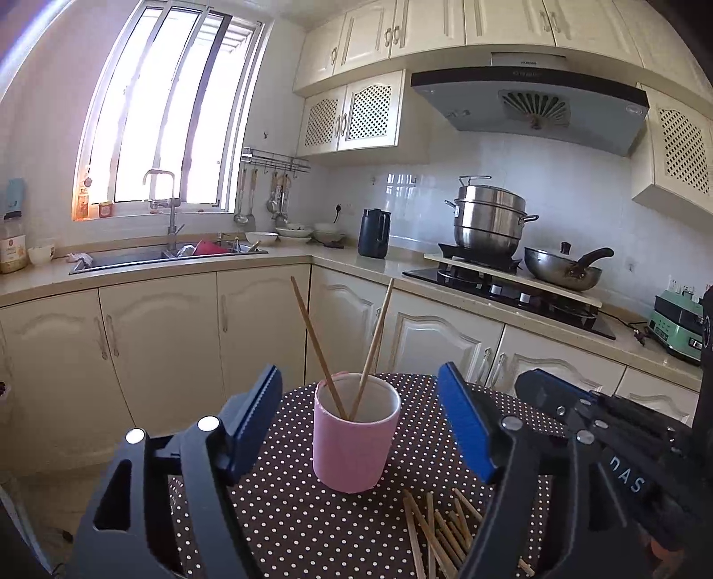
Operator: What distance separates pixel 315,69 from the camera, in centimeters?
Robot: The depth is 117.2 centimeters.
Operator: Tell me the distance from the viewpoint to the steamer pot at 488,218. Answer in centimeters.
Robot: 85.2 centimeters or so.
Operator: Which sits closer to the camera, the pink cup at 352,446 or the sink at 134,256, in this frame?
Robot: The pink cup, by the look of it.
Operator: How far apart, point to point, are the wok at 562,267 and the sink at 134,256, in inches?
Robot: Estimated: 63.6 inches.
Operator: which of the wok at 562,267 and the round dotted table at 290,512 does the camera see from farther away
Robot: The wok is more distant.
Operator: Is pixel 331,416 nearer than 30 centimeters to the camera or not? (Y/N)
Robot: Y
